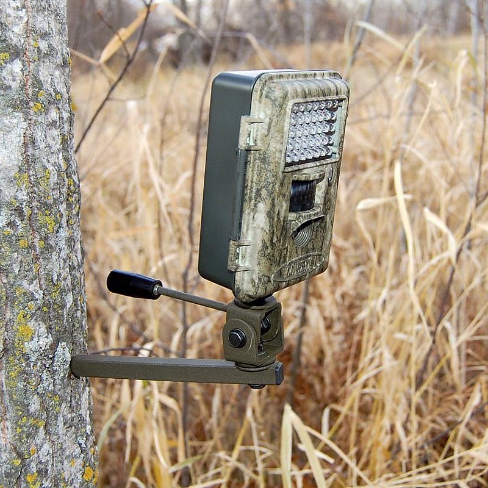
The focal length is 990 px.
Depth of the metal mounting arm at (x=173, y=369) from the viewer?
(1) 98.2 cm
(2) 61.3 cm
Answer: 2
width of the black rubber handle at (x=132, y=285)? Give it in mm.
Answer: 15 mm
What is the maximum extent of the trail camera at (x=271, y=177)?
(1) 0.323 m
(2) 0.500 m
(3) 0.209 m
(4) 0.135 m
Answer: 4
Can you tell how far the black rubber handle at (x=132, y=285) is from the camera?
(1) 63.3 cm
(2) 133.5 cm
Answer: 1
